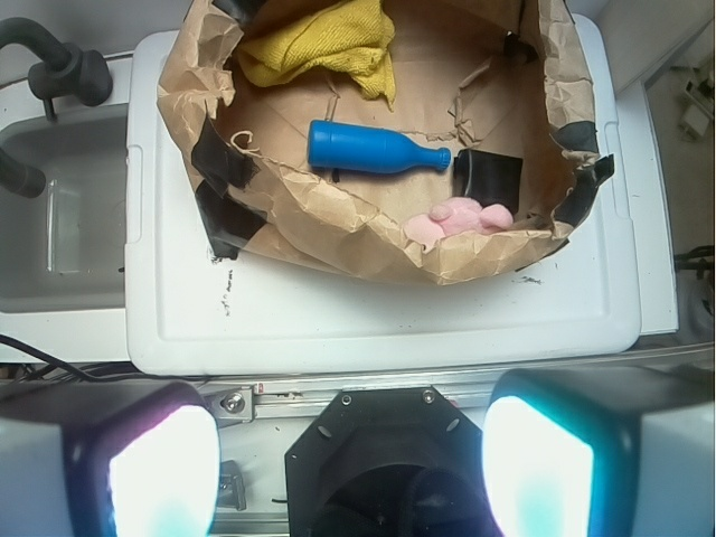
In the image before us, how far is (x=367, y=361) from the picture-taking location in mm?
290

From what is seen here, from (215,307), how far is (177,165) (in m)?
0.12

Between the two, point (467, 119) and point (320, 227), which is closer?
point (320, 227)

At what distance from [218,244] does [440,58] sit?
0.24 metres

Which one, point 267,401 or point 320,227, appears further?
point 267,401

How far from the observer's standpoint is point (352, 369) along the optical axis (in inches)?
11.44

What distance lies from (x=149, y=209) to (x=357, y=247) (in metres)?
0.21

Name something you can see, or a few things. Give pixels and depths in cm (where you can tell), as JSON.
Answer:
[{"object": "yellow cloth", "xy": [326, 43], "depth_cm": 26.7}, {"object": "grey sink", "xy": [62, 214]}, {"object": "white lid", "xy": [380, 314], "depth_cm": 29.3}]

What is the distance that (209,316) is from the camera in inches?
11.67

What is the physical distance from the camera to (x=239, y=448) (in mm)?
289

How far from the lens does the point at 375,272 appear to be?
0.664ft

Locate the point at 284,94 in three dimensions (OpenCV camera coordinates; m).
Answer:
(-0.047, -0.151, 0.306)

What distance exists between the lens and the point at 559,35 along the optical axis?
195 millimetres

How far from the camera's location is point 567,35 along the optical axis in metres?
0.20

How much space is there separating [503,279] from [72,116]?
41.1 centimetres

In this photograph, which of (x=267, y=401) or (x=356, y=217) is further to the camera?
(x=267, y=401)

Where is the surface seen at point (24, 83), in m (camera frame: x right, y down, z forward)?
(-0.314, -0.189, 0.328)

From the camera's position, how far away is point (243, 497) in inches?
11.11
